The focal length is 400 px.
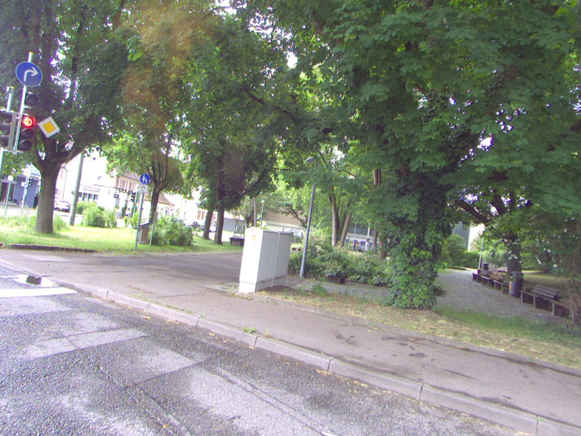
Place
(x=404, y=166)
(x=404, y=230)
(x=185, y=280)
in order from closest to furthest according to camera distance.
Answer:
1. (x=404, y=166)
2. (x=404, y=230)
3. (x=185, y=280)

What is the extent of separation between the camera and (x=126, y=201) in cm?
6184

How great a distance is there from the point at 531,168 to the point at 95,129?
1388 cm

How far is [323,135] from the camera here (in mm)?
8210

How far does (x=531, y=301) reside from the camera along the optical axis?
16070 millimetres

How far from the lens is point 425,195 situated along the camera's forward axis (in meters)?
8.44

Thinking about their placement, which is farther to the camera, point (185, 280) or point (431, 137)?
point (185, 280)

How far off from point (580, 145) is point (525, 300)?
36.5 ft

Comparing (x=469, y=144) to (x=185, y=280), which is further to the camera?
(x=185, y=280)

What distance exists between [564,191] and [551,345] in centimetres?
258

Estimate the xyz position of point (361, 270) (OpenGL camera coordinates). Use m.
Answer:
(2.75, -1.98, -15.77)

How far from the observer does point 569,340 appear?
7.71 metres

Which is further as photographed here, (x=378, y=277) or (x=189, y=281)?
(x=378, y=277)

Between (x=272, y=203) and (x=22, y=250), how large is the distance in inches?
1725

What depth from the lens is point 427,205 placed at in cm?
851

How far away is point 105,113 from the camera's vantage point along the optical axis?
14584mm

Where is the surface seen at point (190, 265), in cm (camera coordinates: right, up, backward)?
(-334, -153, -1337)

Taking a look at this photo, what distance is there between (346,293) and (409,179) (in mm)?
4002

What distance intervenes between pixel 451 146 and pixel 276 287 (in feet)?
15.8

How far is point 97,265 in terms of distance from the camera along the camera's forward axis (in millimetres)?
10219

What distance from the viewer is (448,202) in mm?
8827

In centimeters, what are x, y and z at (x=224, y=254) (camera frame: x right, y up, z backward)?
(-346, -182, -2090)

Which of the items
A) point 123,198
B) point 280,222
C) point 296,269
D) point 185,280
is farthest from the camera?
point 280,222
